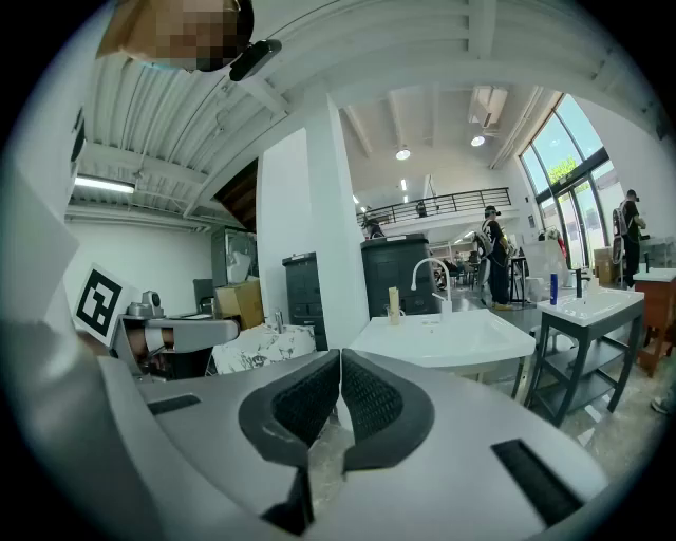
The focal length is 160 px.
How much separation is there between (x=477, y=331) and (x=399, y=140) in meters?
6.261

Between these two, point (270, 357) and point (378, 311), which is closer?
point (270, 357)

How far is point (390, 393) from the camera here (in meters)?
0.061

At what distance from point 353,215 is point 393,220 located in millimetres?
5245

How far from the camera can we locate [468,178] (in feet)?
14.400

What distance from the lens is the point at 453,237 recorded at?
5270mm

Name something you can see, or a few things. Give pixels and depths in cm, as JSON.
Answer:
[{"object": "white basin", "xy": [455, 336], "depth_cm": 58.7}]

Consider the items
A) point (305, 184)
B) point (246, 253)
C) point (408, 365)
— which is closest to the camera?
point (408, 365)

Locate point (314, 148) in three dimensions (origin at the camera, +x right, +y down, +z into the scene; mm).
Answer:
(-185, -854, 931)

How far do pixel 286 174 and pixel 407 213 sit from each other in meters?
5.106

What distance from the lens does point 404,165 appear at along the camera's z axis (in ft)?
16.677

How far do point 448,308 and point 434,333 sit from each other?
17.9cm

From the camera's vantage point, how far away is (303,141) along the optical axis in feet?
6.136

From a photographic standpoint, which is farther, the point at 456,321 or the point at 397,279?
the point at 397,279

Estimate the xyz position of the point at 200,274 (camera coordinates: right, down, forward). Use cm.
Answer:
(-321.1, 4.4, 294.5)

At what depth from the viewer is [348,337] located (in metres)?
0.874

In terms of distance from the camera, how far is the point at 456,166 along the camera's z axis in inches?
174.36

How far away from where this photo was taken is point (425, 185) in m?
5.199
